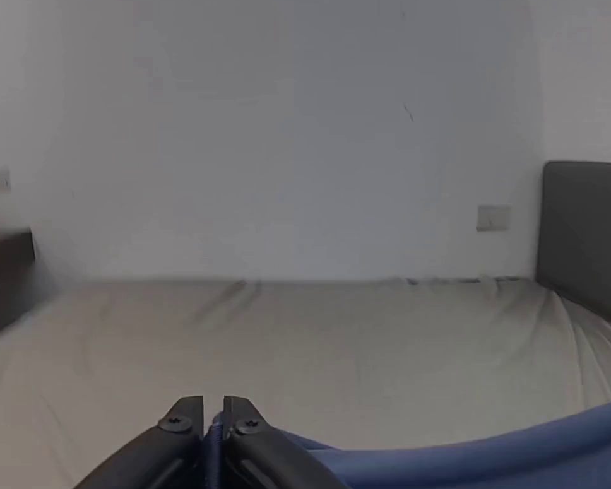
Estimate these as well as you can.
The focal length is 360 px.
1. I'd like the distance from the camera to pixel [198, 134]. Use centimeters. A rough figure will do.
Approximately 126 centimeters.
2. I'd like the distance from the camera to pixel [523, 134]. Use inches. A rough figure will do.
Close to 53 inches.
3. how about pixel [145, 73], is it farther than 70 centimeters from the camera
yes
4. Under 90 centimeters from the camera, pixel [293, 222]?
no
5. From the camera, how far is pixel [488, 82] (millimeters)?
Somewhere near 1302 millimeters.
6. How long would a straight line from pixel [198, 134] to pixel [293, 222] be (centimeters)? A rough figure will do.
Close to 49 centimeters.
